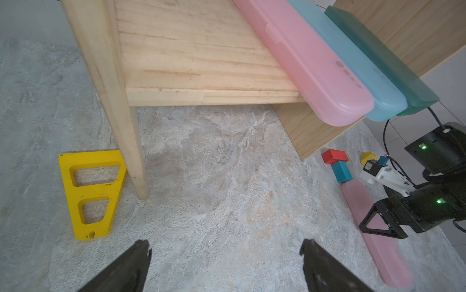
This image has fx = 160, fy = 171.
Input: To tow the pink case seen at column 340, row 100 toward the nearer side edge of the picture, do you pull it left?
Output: no
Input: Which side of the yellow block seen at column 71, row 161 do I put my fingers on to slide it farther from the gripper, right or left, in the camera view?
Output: right
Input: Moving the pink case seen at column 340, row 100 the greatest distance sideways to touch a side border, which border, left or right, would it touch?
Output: left
